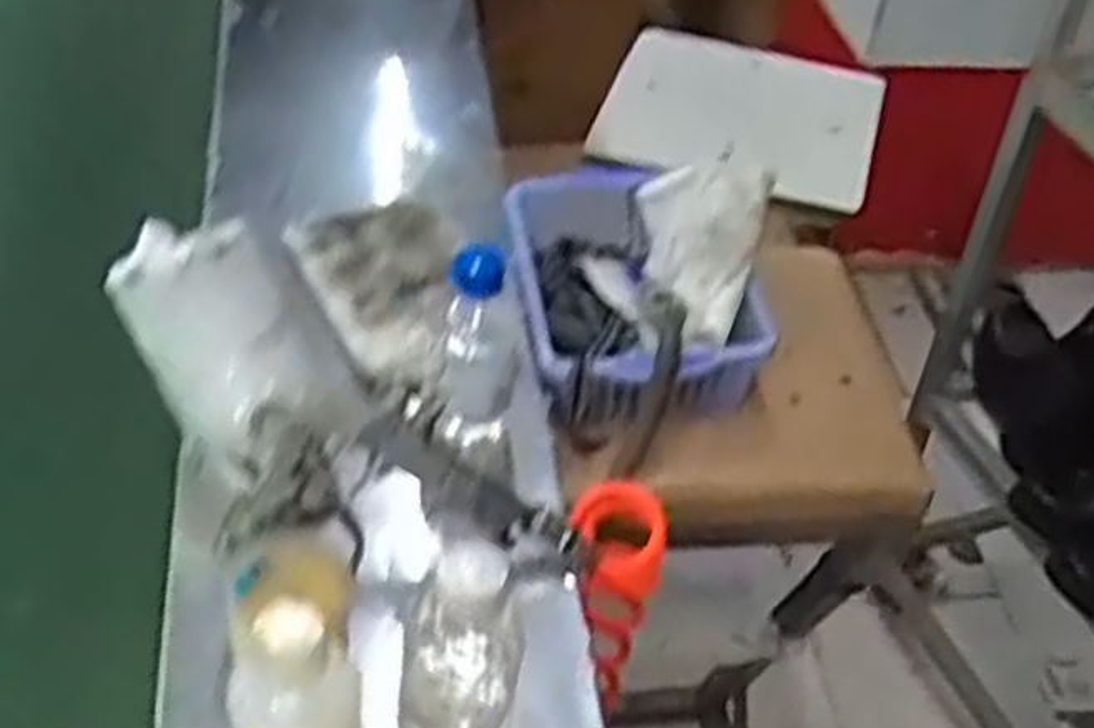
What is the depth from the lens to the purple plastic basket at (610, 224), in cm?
97.3
